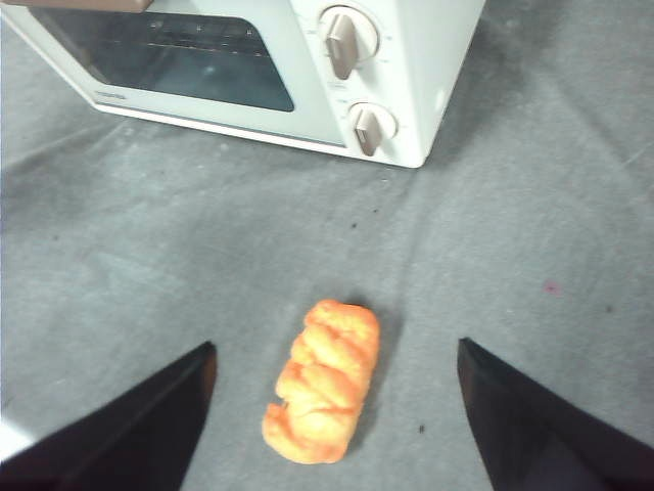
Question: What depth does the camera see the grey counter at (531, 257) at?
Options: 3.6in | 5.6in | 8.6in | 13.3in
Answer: 13.3in

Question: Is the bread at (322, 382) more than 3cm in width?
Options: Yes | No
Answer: Yes

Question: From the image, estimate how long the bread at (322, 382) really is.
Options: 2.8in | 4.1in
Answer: 4.1in

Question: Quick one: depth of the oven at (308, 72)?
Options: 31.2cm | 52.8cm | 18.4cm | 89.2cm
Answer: 31.2cm

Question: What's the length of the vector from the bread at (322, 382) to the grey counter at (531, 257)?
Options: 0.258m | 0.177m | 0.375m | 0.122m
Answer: 0.177m

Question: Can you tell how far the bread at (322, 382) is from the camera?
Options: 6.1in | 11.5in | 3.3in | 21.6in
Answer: 11.5in

